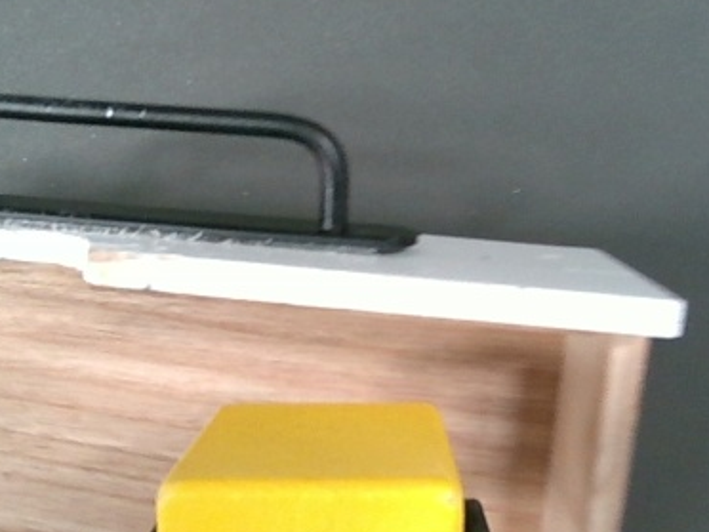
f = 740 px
Prompt: At which pixel can you see the handle, and how far away, in centimeters?
Response: (60, 111), 20.1 cm

Prompt: what is distance between the spot at (704, 143) and the spot at (517, 475)
Response: 18.9 cm

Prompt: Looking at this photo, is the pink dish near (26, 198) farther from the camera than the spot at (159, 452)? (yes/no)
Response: not in frame

